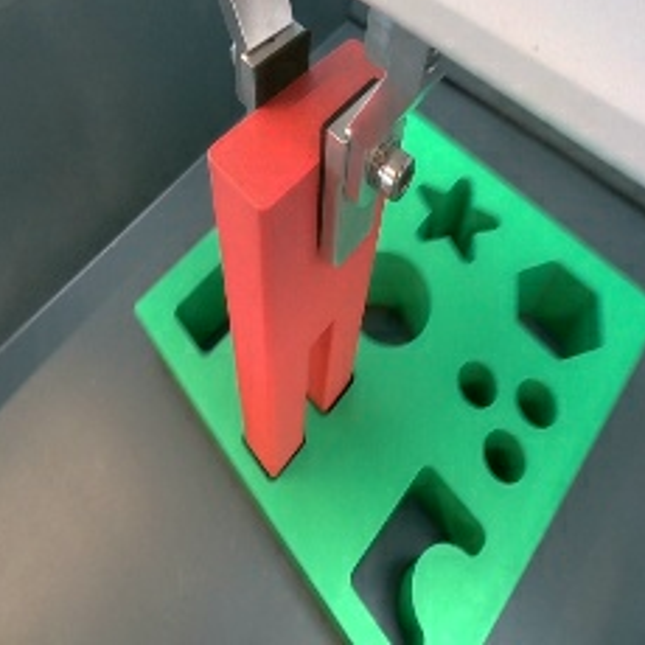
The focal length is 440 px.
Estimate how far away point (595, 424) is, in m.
0.233
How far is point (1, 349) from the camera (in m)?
0.329
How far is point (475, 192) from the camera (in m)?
0.303
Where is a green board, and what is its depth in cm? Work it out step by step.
Pixel: (497, 349)
Opposite edges: (256, 497), (606, 264)
Span in the image = √((606 − 256)² + (497 − 264)²) = 420 px
Actual span ≈ 24.0 cm
Distance = focal length × actual span ÷ span in the image = 440 × 24.0 ÷ 420 = 25.1 cm
